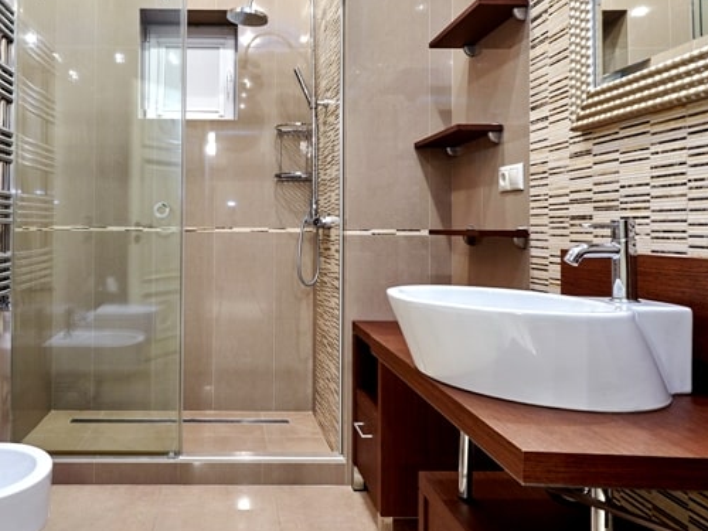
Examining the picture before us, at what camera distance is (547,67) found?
180cm

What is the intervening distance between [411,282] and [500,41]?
1046 millimetres

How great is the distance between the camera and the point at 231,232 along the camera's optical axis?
10.8ft

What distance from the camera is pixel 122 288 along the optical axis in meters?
2.37

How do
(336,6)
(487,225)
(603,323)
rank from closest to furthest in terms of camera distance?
(603,323) → (487,225) → (336,6)

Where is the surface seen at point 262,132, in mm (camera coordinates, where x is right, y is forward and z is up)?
(-564, 3285, 809)

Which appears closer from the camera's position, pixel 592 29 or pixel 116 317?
pixel 592 29

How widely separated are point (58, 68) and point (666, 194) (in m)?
2.30

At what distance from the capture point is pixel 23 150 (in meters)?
2.20

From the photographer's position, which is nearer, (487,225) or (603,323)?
(603,323)

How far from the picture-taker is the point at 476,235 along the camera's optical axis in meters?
2.06

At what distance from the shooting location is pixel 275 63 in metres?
3.27

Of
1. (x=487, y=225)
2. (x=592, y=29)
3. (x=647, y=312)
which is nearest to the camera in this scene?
(x=647, y=312)

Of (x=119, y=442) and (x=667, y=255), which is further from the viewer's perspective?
(x=119, y=442)

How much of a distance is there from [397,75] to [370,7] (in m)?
0.33

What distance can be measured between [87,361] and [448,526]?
68.1 inches

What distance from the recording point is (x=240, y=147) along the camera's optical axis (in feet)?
10.7

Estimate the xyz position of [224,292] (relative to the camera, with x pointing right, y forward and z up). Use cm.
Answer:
(-80, 330, -16)

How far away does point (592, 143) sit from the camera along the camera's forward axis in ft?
5.19

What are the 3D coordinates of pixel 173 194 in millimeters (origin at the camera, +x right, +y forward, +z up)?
(-808, 2365, 316)

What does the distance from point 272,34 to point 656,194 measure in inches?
99.7

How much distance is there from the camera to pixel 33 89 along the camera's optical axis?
223cm

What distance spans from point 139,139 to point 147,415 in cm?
124
